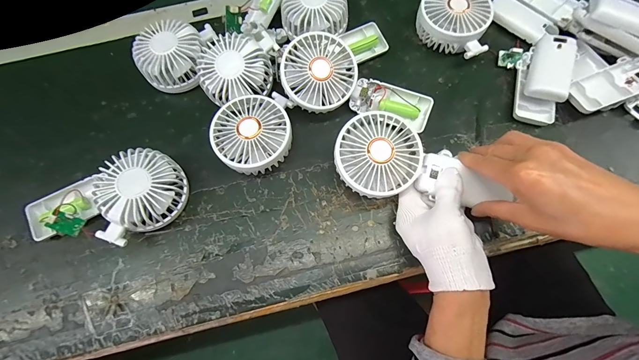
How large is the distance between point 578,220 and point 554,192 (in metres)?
0.025

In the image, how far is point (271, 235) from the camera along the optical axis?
334 millimetres

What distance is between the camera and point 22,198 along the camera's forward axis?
0.359m

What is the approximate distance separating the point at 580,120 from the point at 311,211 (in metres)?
0.342

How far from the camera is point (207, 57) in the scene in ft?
1.171

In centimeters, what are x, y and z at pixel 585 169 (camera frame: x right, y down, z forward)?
(19.7, -0.8, 22.3)

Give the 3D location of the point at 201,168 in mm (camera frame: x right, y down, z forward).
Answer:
(-144, -13, 369)

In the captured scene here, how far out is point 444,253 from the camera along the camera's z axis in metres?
0.254

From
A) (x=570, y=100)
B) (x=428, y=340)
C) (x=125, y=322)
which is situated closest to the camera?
(x=428, y=340)

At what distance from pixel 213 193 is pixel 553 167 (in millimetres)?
325

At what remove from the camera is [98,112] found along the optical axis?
395 millimetres

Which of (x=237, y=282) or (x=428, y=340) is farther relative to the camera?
(x=237, y=282)

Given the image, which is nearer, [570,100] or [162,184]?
[162,184]

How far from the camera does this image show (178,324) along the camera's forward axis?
0.312 m

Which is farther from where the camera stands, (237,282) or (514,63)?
(514,63)

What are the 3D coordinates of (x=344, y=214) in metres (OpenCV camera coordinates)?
(0.028, 0.039, 0.340)

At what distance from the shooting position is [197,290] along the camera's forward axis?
321 mm

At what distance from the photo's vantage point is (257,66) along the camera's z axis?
0.359 meters

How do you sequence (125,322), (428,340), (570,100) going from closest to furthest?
(428,340) < (125,322) < (570,100)

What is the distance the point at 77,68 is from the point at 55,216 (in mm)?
234

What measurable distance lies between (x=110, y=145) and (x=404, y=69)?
0.390 metres

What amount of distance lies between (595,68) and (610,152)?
10.9cm

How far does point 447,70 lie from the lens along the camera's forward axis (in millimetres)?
397
